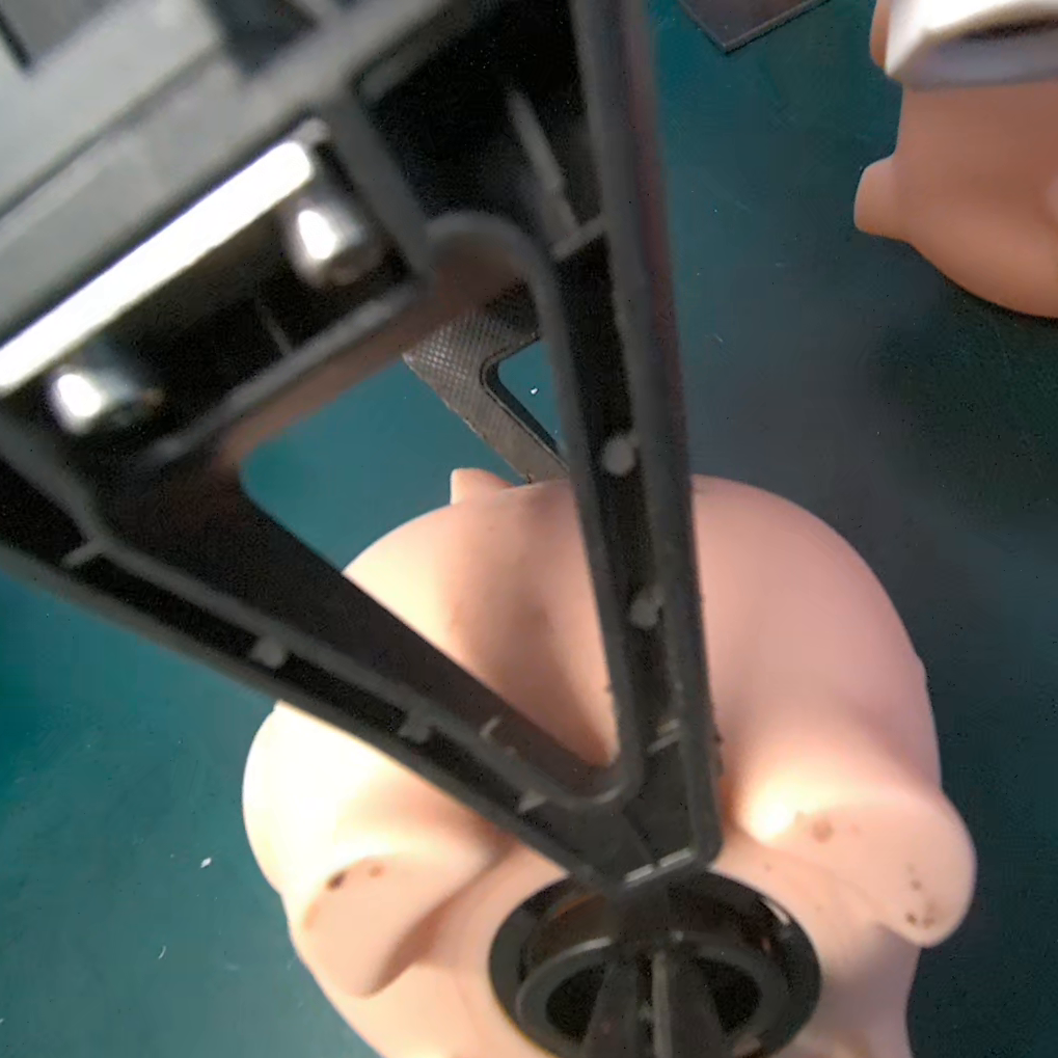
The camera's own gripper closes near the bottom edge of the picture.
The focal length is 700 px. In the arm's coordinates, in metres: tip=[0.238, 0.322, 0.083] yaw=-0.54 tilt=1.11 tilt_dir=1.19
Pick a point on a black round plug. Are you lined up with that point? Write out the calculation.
Black round plug: pixel (534, 981)
Going straight down, the gripper lands at: (634, 992)
Offset right in the image ≈ -0.010 m
Offset up in the image ≈ 0.000 m
Image right, in the arm's axes = (cos(yaw), sin(yaw)) = (cos(-0.54), sin(-0.54)) = (0.858, -0.514)
Image up, in the arm's axes = (-sin(yaw), cos(yaw)) = (0.514, 0.858)
Move = offset right · image right + offset up · image up = -0.010 · (0.858, -0.514) + 0.000 · (0.514, 0.858) = (-0.009, 0.005) m
Target = tip + move = (0.238, 0.322) + (-0.009, 0.005) = (0.229, 0.327) m
Distance to move = √((-0.009)² + 0.005²) = 0.010 m
Lined up (within 0.02 m)? 0.010 < 0.02, so yes
